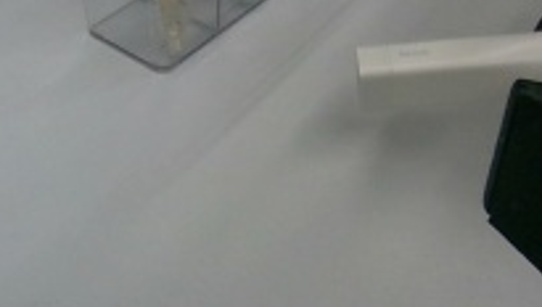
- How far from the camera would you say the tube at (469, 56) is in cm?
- It's 22.5 cm away.
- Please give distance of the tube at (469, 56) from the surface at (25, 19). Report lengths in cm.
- About 22.8 cm, straight-line.
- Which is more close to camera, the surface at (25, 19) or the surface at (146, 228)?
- Pretty sure it's the surface at (146, 228).
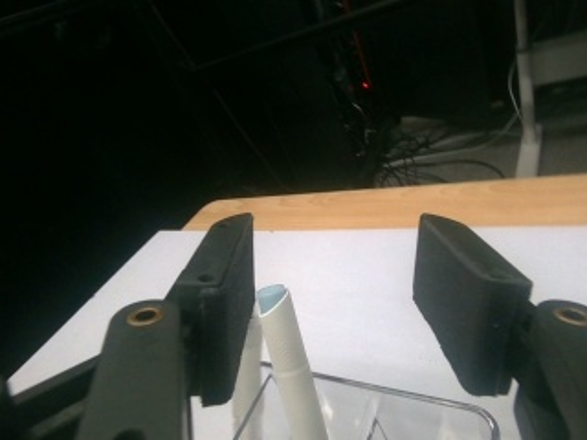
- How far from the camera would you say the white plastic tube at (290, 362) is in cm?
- It's 14.0 cm away.
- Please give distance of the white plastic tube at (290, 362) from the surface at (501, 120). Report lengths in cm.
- About 180.6 cm, straight-line.
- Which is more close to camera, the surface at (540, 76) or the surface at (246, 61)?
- Pretty sure it's the surface at (246, 61).
